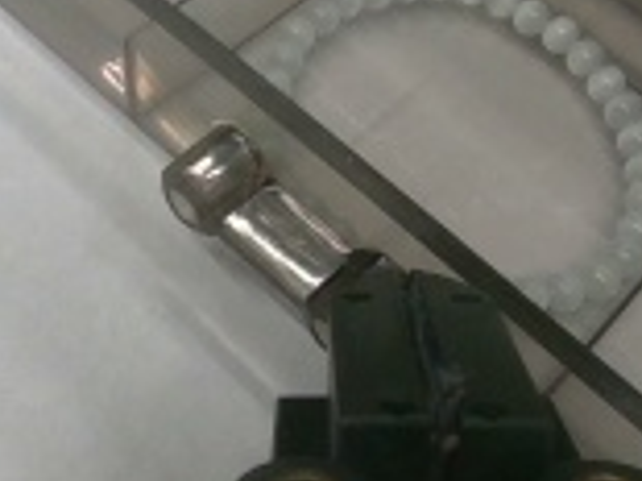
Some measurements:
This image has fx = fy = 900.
viewer distance to the point at (432, 346): 8.2 cm.
camera-to-point at (31, 267) distance: 12.4 cm.
camera depth of the point at (250, 308): 12.6 cm.
measured depth of the point at (586, 118): 15.4 cm.
